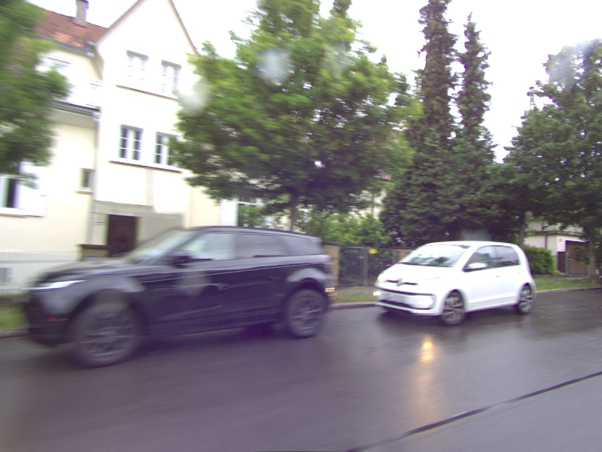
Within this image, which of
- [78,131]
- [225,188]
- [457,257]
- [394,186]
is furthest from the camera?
[394,186]

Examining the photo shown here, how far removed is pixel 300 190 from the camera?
9.06m

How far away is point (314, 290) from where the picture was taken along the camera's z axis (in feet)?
18.9

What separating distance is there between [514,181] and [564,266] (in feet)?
33.6

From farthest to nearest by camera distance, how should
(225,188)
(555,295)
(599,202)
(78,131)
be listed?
(599,202), (78,131), (555,295), (225,188)

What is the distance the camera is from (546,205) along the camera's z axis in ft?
47.9

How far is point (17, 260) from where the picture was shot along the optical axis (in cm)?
906

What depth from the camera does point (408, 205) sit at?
15.8 meters

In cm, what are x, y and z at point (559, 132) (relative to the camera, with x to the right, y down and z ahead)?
(870, -304, 1254)

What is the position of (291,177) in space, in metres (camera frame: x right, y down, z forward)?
(-0.21, -1.07, 8.53)

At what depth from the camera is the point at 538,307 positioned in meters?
8.01

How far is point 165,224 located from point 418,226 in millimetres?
10177

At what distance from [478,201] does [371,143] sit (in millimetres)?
8906

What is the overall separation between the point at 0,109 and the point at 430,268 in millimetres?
7788

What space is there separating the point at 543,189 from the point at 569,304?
285 inches

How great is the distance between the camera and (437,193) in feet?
50.1

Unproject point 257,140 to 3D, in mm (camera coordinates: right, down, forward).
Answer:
(-868, -1653, 7449)

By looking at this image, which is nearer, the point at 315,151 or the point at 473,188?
the point at 315,151

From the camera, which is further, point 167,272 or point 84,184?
point 84,184

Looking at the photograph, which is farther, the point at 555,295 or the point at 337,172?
the point at 555,295

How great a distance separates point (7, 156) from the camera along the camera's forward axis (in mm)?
6367

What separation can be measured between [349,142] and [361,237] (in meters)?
9.42

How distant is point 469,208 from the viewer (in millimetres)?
14685
